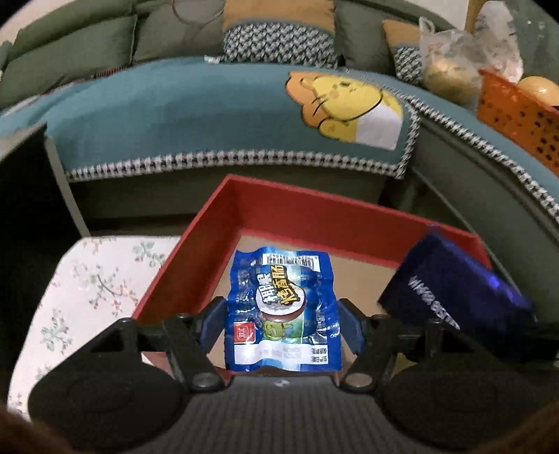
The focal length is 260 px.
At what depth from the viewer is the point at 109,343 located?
2.85 inches

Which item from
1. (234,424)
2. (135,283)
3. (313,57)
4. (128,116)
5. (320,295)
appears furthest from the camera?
(313,57)

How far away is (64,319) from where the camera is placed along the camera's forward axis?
0.191 metres

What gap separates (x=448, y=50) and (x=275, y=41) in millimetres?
485

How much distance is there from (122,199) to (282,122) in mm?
328

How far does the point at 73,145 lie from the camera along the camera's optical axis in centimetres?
32.6

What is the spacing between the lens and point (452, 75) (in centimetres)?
46.0

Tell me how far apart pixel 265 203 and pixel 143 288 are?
0.152 metres

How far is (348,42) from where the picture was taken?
0.719 m

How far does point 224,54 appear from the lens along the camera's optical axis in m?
0.592

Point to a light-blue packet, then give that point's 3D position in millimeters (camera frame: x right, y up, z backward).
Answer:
[283, 311], at (1, -39, -144)

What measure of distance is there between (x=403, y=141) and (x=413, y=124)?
0.140 ft

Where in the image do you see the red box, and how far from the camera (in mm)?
(196, 251), 211 mm

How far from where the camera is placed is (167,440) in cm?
3.7

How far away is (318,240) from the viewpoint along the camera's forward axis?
0.909ft

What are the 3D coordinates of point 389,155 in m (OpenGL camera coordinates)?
(0.213, 0.172, -0.462)

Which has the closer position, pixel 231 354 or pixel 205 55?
pixel 231 354

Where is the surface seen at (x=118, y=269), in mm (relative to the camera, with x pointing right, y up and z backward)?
(-177, -29, -243)

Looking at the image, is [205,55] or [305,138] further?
[205,55]

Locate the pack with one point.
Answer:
[454,304]
